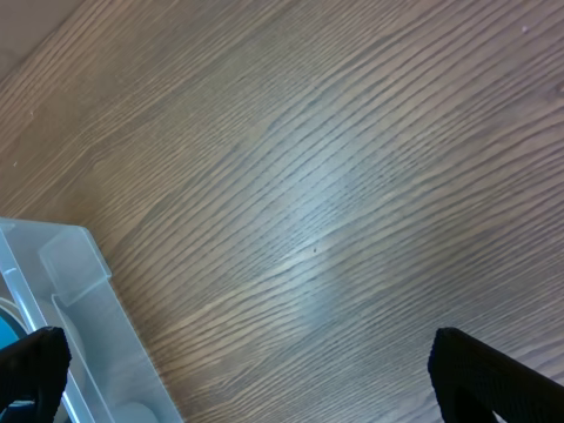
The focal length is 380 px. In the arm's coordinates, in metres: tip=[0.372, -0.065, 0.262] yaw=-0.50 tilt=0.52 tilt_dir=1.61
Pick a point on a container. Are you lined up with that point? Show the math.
Container: at (26, 262)
Going straight down, the gripper lands at: (326, 251)
Gap right in the image ~ -0.245 m
Gap up in the image ~ -0.010 m
Image right, in the arm's axes = (cos(yaw), sin(yaw)) = (cos(-0.50), sin(-0.50)) = (0.878, -0.479)
Image up, in the arm's axes = (-sin(yaw), cos(yaw)) = (0.479, 0.878)
Move = gap right * image right + gap up * image up = -0.245 * (0.878, -0.479) + (-0.010) * (0.479, 0.878) = (-0.220, 0.109) m
New position = tip + move = (0.372, -0.065) + (-0.220, 0.109) = (0.152, 0.044) m
Distance to move = sqrt((-0.220)**2 + 0.109**2) = 0.246 m
Lined up (within 0.02 m)? 0.246 >= 0.02, so no
